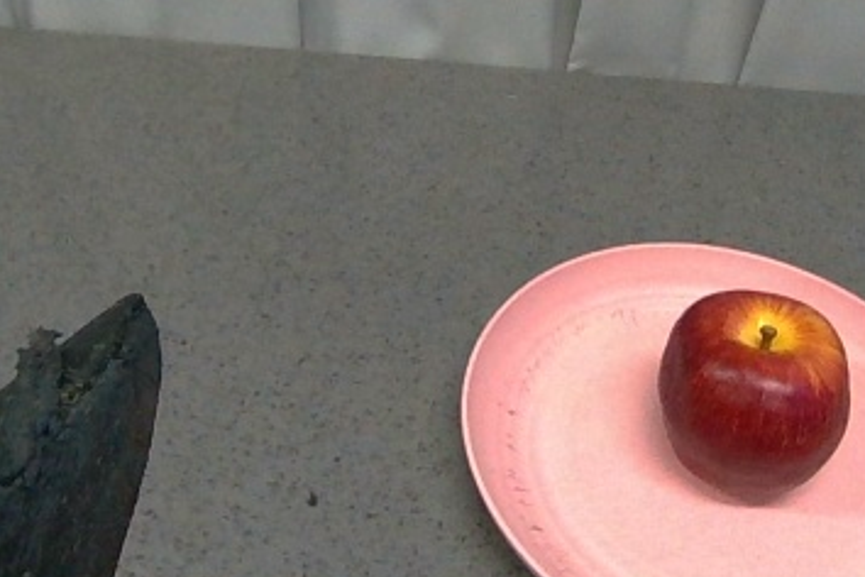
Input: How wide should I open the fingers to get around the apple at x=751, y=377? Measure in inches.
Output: about 2.9 in
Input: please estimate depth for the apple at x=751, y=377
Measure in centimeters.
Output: about 37.9 cm
